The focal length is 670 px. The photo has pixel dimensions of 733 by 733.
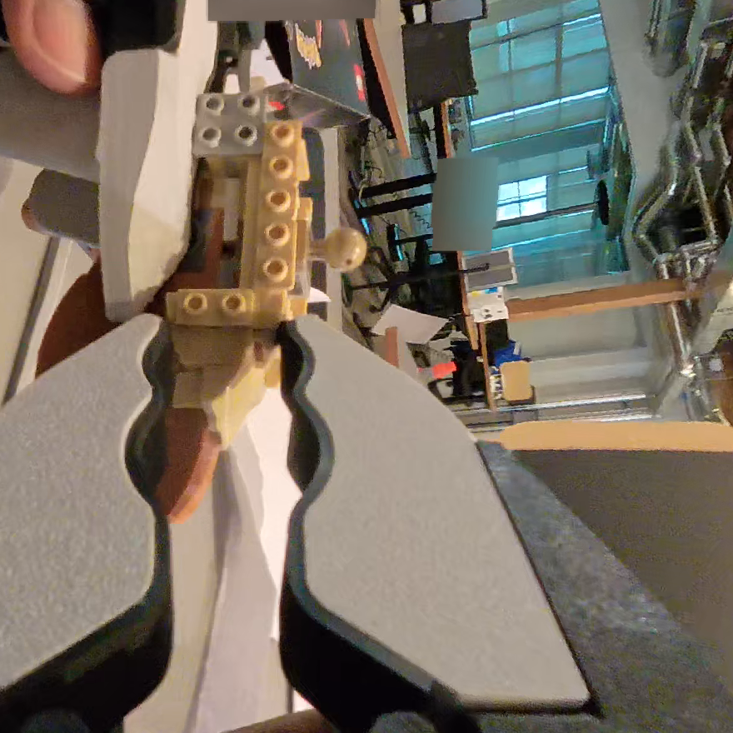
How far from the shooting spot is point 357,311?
16.331 ft

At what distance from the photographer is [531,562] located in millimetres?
82

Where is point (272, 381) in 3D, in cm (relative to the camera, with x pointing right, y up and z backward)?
(-2.4, -0.4, -15.4)

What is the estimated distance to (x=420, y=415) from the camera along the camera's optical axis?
0.340ft

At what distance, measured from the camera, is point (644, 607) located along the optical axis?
0.08 metres

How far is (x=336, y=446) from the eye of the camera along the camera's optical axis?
9.4 cm

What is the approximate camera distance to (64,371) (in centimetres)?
10.0

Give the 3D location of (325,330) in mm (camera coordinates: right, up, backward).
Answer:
(-9, 6, -121)

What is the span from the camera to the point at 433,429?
10.2 cm

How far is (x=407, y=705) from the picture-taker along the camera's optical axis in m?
0.07

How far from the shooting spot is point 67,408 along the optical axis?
92mm
